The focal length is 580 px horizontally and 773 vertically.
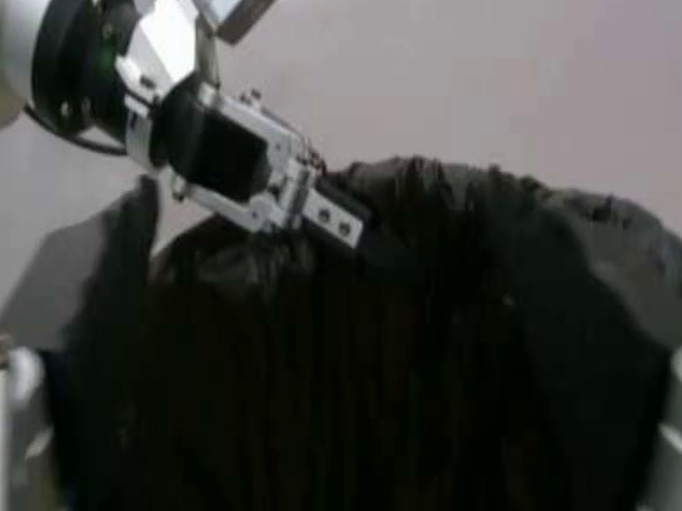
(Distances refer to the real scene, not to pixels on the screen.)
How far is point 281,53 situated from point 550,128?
12.64 inches

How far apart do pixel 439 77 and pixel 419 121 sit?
0.04 meters

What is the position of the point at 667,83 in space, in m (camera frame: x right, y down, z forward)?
(0.374, -0.150, 0.697)

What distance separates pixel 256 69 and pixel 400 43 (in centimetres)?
15.9

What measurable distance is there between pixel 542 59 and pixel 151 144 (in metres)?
0.52

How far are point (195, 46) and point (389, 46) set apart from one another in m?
0.39

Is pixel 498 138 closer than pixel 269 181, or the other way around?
pixel 269 181

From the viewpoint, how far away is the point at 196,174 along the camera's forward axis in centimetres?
27.2

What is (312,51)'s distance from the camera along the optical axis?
623mm

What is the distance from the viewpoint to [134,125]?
27.8cm

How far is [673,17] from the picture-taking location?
672mm

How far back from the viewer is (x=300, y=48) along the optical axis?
0.62 meters

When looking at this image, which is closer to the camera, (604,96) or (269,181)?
(269,181)

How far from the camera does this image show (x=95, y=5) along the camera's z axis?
285 mm

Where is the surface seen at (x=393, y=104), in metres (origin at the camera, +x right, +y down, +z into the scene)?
(0.057, -0.128, 0.657)

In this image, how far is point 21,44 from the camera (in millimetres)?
284

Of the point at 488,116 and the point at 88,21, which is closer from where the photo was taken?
the point at 88,21

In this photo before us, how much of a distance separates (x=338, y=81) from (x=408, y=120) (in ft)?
0.29

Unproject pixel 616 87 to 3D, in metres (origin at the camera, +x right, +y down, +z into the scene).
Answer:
(0.314, -0.146, 0.690)

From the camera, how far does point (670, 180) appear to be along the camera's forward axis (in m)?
0.74

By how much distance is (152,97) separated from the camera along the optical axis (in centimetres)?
26.9
